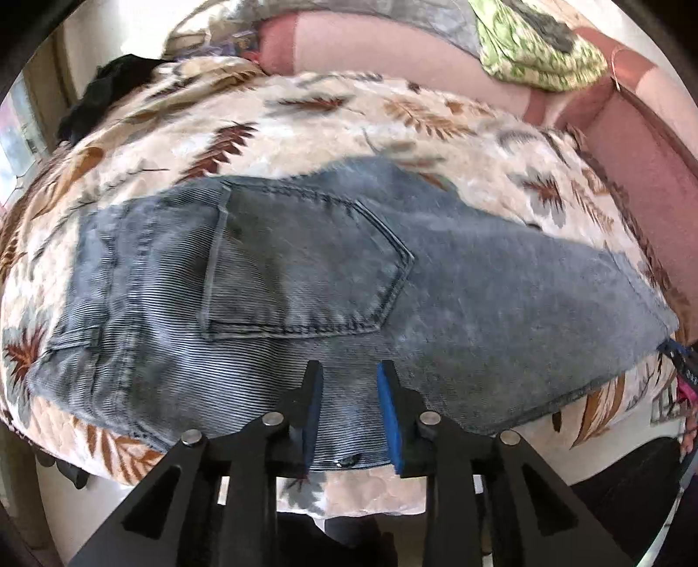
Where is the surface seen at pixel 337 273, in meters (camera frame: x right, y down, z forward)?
(-0.007, -0.017, 0.168)

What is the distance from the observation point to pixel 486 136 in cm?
36.0

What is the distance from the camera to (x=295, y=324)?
0.147 m

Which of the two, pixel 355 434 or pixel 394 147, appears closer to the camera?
pixel 355 434

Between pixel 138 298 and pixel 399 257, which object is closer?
pixel 138 298

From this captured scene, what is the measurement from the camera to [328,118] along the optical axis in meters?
0.308

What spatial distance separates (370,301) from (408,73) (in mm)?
616

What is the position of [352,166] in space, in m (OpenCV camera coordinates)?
(0.004, -0.121, 0.223)

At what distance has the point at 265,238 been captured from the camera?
0.156m

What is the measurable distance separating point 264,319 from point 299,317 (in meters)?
0.020

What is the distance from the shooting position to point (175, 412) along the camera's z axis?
0.337 feet

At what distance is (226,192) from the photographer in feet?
0.511

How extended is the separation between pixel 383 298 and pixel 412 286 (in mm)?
25

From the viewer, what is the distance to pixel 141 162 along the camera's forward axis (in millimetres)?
228

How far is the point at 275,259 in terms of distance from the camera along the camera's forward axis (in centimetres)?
15.5

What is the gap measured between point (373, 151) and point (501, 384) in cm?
27.4

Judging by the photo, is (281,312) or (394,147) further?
(394,147)
